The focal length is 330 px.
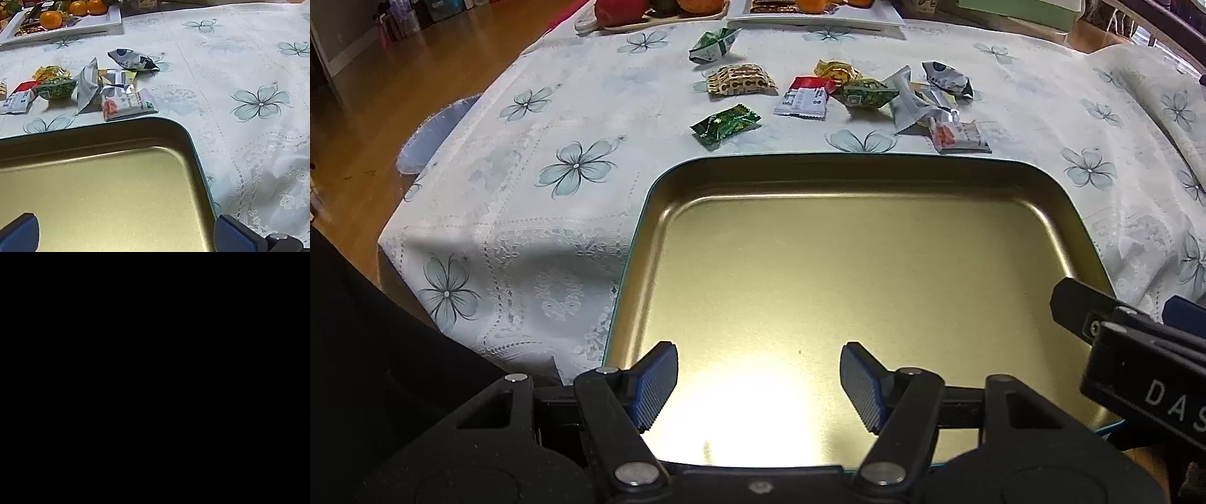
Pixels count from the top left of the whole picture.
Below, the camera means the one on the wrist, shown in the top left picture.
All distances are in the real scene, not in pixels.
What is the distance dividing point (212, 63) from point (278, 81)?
103mm

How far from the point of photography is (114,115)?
0.376 meters

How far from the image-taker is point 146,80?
44.8 cm

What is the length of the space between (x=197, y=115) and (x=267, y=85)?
0.114 meters

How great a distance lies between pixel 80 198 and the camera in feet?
0.924

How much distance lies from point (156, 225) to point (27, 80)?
332 mm

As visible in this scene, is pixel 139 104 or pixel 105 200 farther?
pixel 139 104

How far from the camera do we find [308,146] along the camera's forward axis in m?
0.315

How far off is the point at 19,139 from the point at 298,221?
277 millimetres

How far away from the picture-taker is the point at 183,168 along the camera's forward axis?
300 millimetres

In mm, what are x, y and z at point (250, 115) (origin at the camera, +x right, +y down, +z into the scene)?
(110, -13, 371)

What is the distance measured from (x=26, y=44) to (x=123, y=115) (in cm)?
33.2

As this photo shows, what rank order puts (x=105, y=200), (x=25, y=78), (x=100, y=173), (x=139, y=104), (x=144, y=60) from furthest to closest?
(x=25, y=78) → (x=144, y=60) → (x=139, y=104) → (x=100, y=173) → (x=105, y=200)

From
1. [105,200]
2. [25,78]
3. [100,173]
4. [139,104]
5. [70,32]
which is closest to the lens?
[105,200]

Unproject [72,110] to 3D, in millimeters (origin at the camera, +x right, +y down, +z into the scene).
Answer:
(-100, -20, 401)

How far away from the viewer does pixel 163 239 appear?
245 mm

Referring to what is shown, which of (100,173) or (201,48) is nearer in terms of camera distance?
(100,173)

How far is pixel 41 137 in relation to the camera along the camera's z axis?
1.018ft

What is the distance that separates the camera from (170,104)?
39.8cm

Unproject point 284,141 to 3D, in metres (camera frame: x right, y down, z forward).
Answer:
(0.132, 0.015, 0.325)

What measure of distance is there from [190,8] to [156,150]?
45.3 cm

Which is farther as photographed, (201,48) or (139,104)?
(201,48)

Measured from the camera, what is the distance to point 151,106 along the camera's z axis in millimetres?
386
